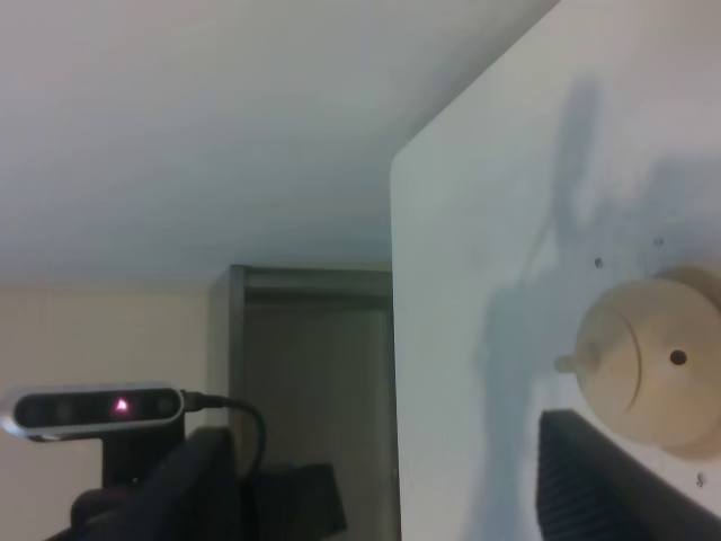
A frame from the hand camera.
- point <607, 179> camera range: 18.2 in.
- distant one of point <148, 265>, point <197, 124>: Point <148, 265>.
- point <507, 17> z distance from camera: 23.1 in.
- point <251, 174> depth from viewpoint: 37.7 in.
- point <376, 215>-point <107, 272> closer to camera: Point <376, 215>.
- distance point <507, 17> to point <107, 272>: 50.2 in.
